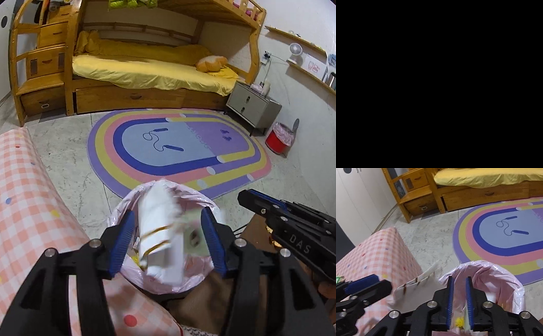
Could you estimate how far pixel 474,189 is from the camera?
1054 mm
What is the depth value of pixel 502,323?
55 mm
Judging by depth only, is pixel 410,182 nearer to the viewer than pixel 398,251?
no
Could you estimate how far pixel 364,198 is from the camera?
1432 mm
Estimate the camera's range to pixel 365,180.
1396 mm
